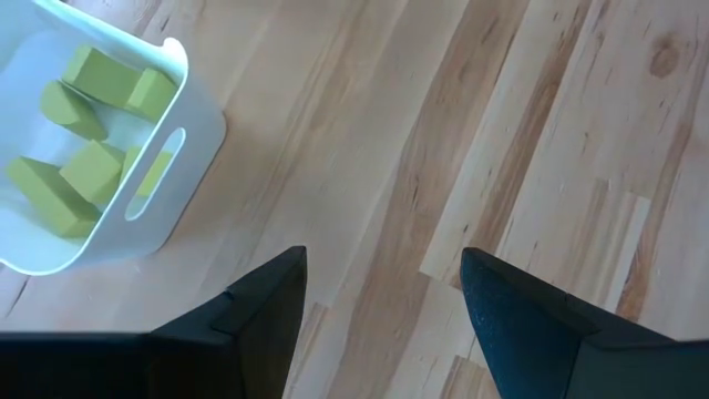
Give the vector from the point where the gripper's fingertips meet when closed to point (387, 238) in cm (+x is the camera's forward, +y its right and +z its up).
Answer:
(14.2, 1.1, -0.6)

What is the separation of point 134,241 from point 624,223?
1.062ft

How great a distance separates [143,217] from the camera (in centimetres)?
20.8

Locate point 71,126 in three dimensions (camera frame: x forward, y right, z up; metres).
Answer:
(0.236, -0.190, 0.050)

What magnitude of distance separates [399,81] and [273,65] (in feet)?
0.319

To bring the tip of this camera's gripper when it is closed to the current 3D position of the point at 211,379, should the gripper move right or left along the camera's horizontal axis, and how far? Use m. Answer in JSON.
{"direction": "left", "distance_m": 0.029}

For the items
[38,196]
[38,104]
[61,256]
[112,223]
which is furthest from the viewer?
[38,104]

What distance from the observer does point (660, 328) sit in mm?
240

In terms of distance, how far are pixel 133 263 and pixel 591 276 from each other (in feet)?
1.048

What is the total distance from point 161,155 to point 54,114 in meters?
0.088

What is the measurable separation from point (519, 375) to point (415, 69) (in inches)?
9.41

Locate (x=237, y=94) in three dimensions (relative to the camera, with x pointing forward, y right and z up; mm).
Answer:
(270, -90, 81)

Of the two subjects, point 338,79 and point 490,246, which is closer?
point 490,246

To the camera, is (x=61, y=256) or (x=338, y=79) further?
(x=338, y=79)

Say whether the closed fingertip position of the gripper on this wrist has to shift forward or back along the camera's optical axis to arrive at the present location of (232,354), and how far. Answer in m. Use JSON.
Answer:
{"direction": "back", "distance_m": 0.056}

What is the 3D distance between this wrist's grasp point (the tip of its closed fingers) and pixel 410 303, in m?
0.146

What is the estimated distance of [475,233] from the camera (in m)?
0.252

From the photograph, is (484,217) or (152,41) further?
(152,41)

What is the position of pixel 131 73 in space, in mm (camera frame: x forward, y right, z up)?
(251, -159, 91)

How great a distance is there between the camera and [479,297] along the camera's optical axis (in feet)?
0.310

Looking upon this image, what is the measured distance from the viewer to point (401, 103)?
0.268 m

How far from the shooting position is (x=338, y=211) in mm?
256

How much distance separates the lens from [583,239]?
25.0cm

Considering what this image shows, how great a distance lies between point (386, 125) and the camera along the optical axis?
26.5 centimetres

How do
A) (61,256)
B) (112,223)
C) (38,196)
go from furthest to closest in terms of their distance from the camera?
1. (38,196)
2. (61,256)
3. (112,223)

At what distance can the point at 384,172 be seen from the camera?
26.0cm
